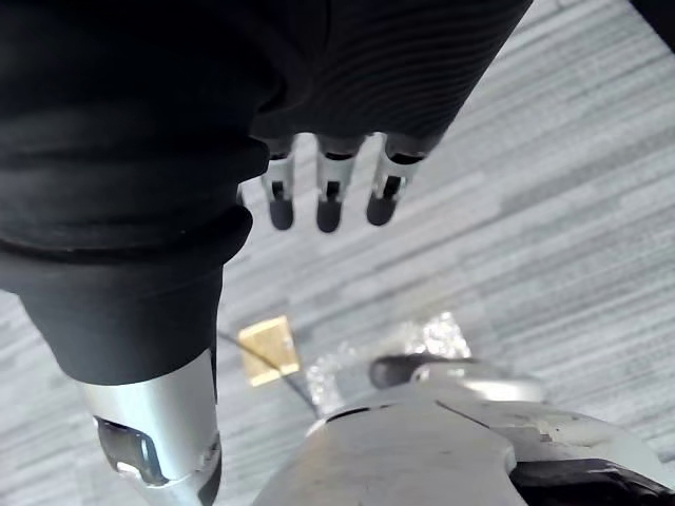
**Is the point at (41, 73) further away from the camera than the point at (265, 440)? (yes/no)**
No

**How far are the point at (41, 73) and the point at (265, 440) from each other (cm)?**
My estimate is 72 cm.

**whether the point at (237, 300) is farther from the viewer than the point at (562, 296)
(yes/no)**
Yes

**I want to know how far the point at (609, 254) is from the camera. [cm]**
That's 56 cm.

